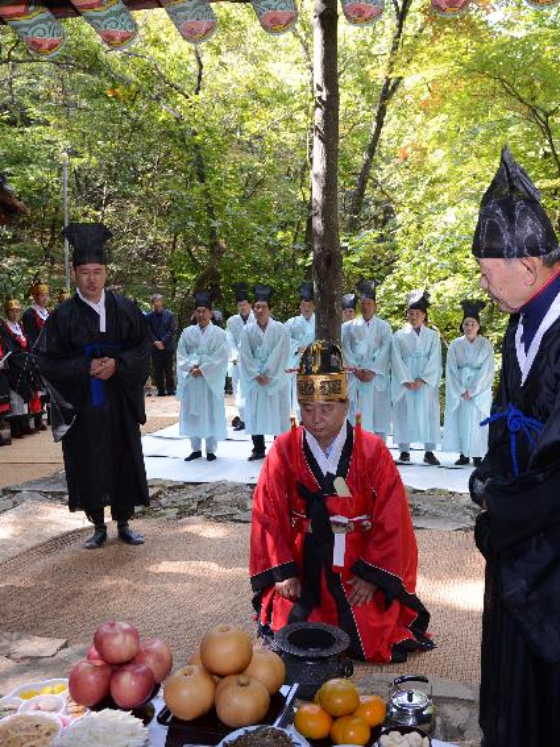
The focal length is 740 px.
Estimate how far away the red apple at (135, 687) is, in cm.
283.6
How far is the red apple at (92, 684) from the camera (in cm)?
284.0
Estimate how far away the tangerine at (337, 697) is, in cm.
268.8
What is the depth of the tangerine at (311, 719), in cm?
263.7
